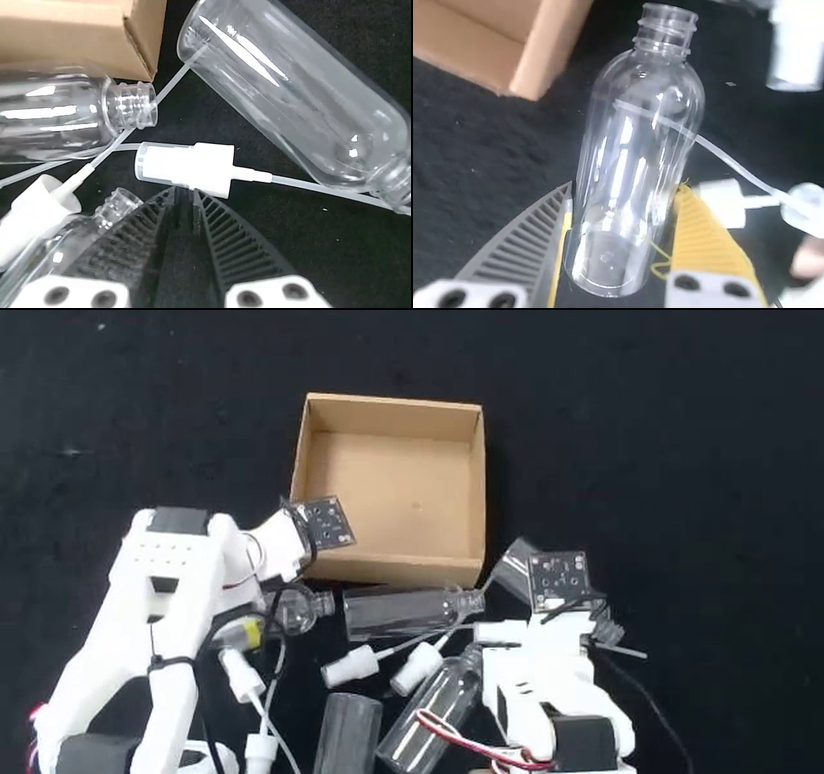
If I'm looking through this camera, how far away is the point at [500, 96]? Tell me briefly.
About 146 millimeters from the camera.

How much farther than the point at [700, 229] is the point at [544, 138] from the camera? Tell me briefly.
Just about 48 millimeters.

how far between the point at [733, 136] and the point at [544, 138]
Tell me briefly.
roughly 94 millimeters

